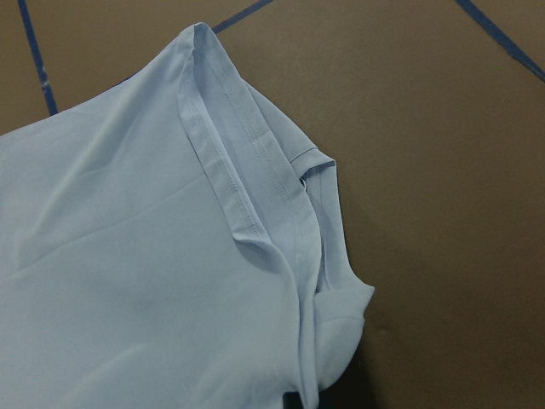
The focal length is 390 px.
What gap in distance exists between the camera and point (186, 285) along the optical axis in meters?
0.314

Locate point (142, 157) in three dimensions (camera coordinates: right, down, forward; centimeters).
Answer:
(-12.3, -4.3, 37.0)

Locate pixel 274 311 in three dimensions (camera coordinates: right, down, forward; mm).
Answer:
(1, 77, 279)

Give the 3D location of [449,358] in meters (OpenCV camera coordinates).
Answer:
(0.115, 0.102, 0.257)

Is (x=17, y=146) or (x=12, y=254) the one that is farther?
(x=17, y=146)

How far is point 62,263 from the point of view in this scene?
13.81 inches

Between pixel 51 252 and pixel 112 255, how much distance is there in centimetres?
6.4

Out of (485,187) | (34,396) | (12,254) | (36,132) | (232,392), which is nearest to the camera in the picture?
(232,392)

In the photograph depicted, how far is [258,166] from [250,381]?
167 millimetres

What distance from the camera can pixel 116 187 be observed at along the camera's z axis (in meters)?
0.366

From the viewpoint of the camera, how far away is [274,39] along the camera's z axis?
15.10 inches

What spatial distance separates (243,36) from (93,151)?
188mm

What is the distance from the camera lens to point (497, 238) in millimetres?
275

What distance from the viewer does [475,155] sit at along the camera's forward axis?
11.78 inches

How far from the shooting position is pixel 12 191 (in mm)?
391

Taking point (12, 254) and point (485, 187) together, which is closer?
point (485, 187)

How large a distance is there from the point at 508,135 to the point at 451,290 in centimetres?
12.8

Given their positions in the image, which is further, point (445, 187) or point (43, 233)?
point (43, 233)

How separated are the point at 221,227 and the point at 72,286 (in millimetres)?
141

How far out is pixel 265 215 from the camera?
1.045 ft

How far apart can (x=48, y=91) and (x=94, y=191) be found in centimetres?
15.0

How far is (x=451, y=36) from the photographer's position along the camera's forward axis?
33.9 cm

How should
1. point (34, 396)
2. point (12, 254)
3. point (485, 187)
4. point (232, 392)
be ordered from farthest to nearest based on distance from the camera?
point (12, 254)
point (34, 396)
point (485, 187)
point (232, 392)
